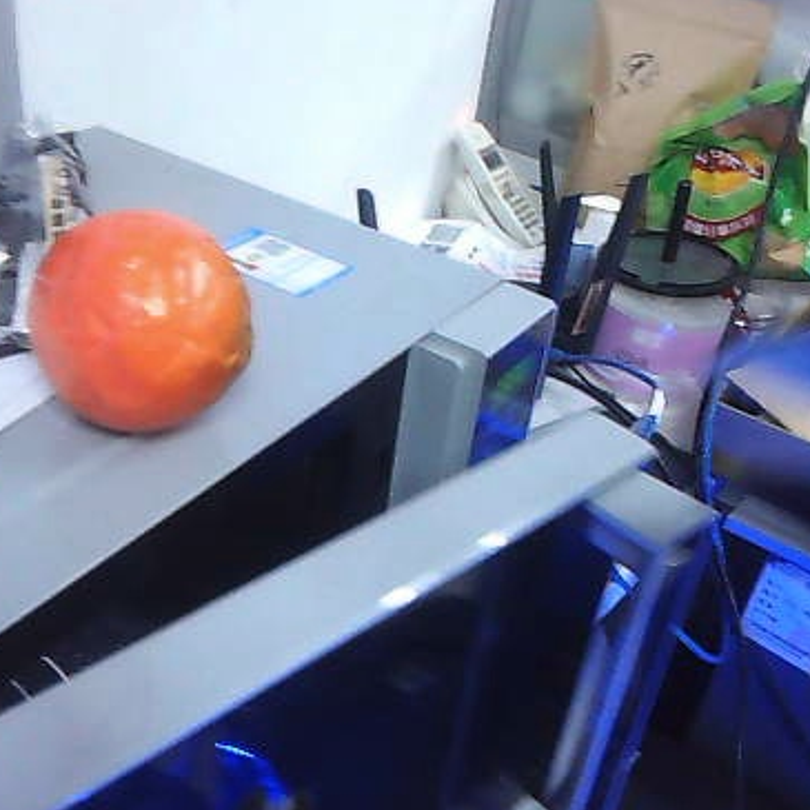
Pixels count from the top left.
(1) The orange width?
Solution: 0.074 m
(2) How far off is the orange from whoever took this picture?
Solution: 0.322 m
